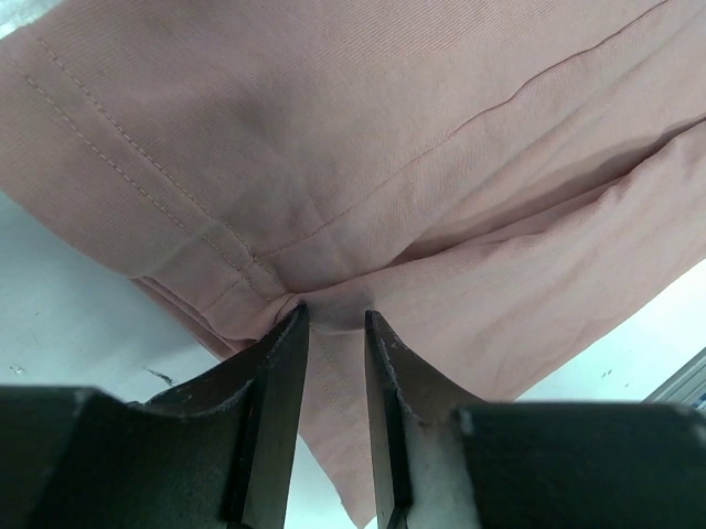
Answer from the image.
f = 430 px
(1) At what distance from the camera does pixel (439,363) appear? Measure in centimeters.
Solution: 20.1 cm
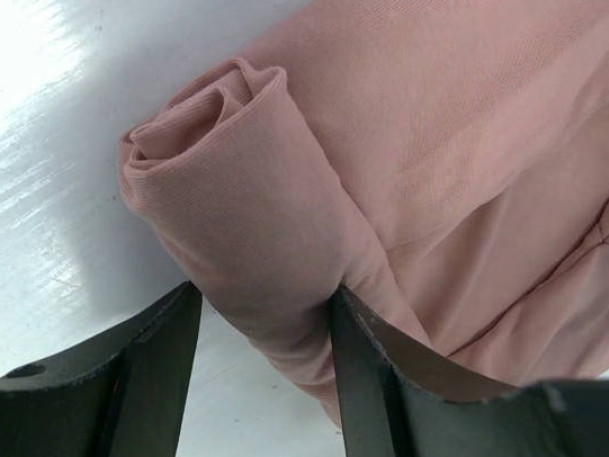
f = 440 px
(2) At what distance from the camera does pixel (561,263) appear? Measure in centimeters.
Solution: 21.2 cm
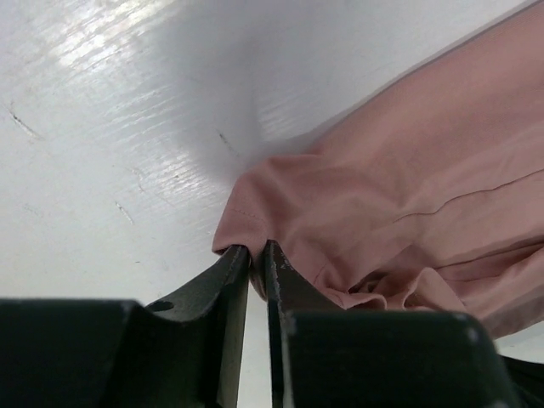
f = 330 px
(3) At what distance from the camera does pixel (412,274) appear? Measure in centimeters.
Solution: 20.9 cm
